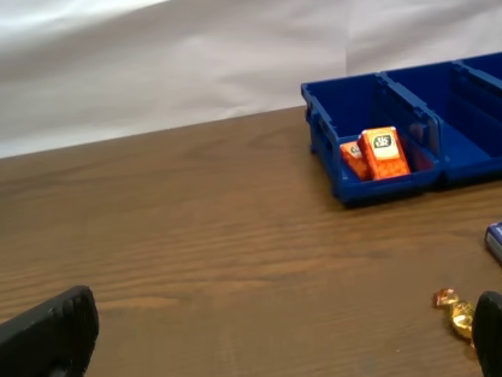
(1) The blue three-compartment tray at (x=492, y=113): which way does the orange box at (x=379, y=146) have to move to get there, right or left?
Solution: Right
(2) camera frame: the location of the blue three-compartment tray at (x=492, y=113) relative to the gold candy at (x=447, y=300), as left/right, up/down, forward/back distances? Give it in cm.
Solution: 11.3 centimetres right / 15.6 centimetres up / 14.4 centimetres forward
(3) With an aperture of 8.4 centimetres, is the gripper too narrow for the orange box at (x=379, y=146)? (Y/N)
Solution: N
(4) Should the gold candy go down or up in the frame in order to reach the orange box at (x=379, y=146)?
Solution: Up
